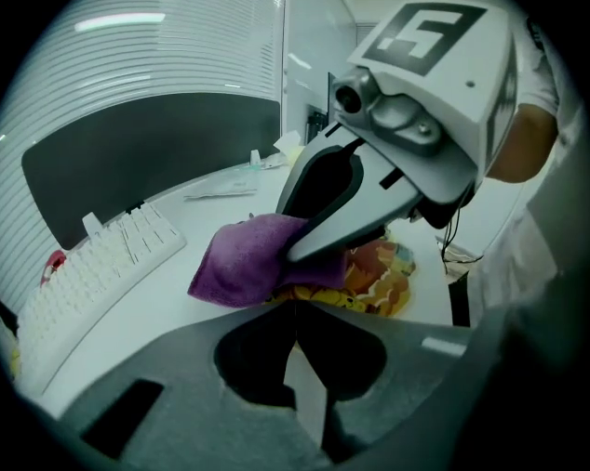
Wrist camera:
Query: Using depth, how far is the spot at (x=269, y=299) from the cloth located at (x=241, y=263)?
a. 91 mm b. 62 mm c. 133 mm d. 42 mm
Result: d
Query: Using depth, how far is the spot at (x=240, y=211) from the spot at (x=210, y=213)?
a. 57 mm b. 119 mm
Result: a
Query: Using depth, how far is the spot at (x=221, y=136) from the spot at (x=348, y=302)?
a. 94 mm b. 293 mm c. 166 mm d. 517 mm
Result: d
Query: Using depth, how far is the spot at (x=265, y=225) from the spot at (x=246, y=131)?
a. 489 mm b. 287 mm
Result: a
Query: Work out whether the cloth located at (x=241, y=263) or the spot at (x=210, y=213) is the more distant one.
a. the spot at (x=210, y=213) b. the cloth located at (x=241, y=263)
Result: a
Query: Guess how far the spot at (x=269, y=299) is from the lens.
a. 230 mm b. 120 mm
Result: b
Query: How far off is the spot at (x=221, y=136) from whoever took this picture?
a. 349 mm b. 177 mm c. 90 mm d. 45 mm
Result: a
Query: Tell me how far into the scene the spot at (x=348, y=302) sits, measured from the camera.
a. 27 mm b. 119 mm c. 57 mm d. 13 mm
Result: b
